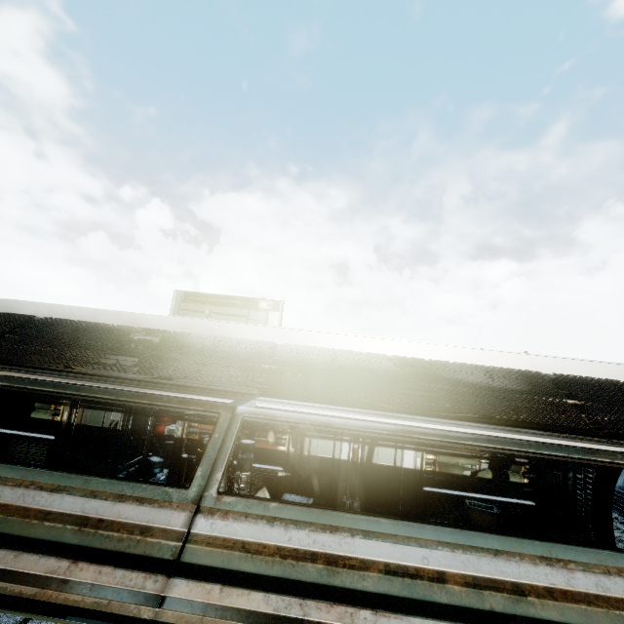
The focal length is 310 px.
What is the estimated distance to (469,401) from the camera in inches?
142

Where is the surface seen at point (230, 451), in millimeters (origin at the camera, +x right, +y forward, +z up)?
(-590, 2260, -1013)

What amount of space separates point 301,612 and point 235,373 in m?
2.44

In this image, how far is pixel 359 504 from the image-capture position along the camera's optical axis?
8.75m

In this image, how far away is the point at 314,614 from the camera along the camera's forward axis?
5.18 ft

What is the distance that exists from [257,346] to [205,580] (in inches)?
113

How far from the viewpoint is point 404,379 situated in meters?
3.83

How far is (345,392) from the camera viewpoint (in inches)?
140

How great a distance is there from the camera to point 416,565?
69.4 inches

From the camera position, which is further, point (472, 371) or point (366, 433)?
point (472, 371)

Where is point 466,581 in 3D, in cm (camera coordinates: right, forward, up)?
(85, 172, -148)

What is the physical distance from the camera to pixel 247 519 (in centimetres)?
191

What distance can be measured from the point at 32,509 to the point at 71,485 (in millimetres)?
205

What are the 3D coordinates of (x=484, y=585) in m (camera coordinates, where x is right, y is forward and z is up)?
(0.94, 1.71, -1.50)

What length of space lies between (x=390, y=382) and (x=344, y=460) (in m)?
6.49

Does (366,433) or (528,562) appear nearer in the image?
(528,562)

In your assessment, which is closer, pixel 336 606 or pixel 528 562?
pixel 336 606

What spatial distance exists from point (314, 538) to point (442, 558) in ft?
2.43

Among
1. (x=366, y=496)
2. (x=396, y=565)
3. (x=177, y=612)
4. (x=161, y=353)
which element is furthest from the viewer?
(x=366, y=496)

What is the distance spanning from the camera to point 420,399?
3.53 m

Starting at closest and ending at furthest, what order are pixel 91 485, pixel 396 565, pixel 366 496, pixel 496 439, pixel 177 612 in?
pixel 177 612, pixel 396 565, pixel 91 485, pixel 496 439, pixel 366 496

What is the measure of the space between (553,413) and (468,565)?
2468 mm

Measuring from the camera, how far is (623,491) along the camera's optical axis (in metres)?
15.1
